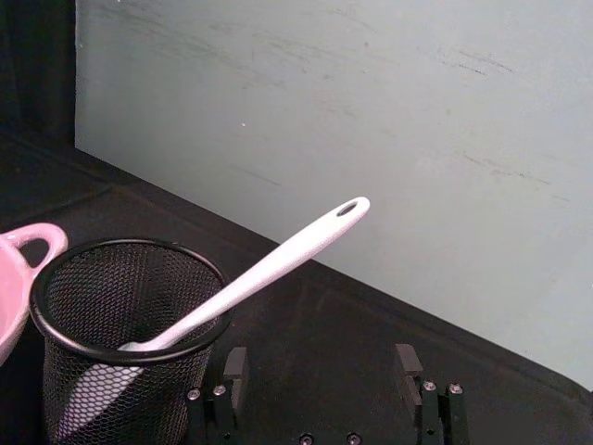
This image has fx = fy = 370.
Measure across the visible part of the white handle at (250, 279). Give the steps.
True size ≈ 1.1 cm
Endpoints: (245, 272), (258, 290)
Size in the image = √((258 - 245)² + (290 - 272)²) = 22 px
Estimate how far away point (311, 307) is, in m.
0.37
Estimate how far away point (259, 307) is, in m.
0.35
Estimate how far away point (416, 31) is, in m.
0.59
